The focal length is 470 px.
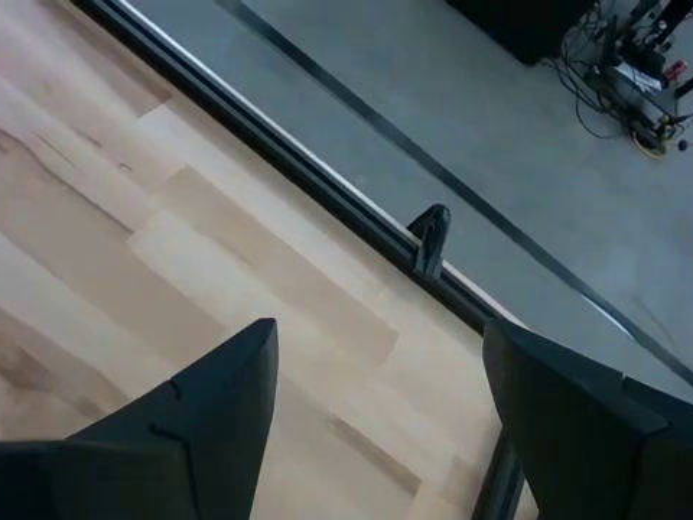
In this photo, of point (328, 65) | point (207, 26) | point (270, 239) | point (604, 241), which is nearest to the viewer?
point (270, 239)

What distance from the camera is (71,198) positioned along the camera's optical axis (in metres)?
0.33

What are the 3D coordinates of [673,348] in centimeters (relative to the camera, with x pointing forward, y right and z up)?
(193.0, 135.7, -36.8)

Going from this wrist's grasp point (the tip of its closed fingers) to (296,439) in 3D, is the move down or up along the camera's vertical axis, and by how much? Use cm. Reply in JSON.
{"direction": "down", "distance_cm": 10.5}

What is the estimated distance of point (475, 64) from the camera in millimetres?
2251

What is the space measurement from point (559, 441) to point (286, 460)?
27.1 centimetres

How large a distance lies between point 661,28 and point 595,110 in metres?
0.66

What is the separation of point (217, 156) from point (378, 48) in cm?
181.4

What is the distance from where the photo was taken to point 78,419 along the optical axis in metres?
0.28

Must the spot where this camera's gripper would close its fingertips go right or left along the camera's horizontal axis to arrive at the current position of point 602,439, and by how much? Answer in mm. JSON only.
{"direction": "right", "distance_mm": 26}

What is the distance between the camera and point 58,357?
28.7 cm

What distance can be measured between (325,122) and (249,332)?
166.2 cm

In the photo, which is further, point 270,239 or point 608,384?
point 270,239

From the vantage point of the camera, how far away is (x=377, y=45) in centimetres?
200.1

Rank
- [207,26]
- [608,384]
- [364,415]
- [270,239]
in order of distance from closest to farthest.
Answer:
[608,384] < [364,415] < [270,239] < [207,26]

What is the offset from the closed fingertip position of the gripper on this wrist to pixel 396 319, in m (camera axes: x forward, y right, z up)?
(0.288, 0.031, -0.032)

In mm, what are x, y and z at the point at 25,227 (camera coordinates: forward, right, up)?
(310, -213, 22)

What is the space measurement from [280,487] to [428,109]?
6.106 feet

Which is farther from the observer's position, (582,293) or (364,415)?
(582,293)

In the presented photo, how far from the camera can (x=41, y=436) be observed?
26.7 centimetres

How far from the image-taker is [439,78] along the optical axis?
6.821ft

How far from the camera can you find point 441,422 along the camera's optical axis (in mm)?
373

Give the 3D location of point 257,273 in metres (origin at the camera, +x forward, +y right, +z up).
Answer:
(0.364, -0.068, -0.010)

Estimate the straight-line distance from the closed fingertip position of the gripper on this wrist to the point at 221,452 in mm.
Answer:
51

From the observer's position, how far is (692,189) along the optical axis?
8.447 ft

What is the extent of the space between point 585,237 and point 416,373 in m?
1.91

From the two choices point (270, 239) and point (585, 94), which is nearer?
point (270, 239)
